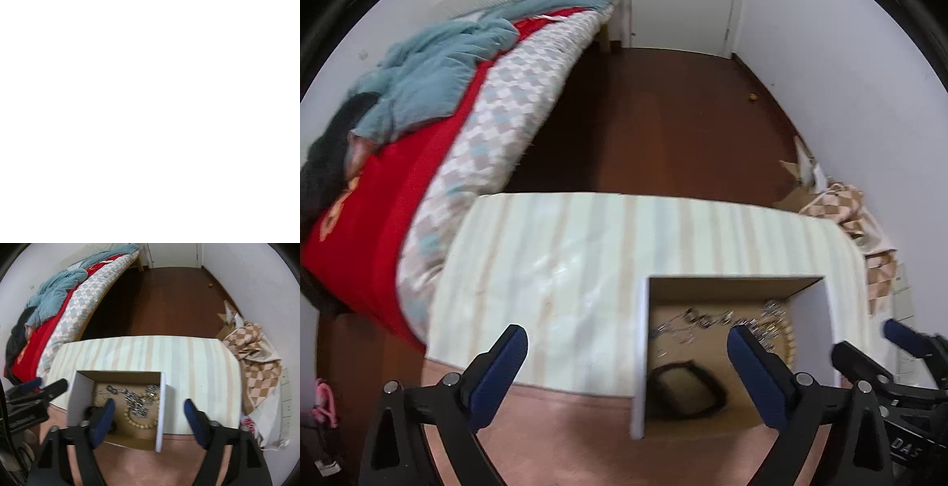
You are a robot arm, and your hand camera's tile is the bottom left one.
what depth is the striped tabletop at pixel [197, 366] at Close to 23.0 cm.
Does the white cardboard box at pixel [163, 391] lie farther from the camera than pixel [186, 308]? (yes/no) no
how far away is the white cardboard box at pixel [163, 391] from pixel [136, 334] It's about 77.9 cm.
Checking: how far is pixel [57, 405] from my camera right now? About 25.7 cm from the camera.
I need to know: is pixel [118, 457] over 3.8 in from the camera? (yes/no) yes
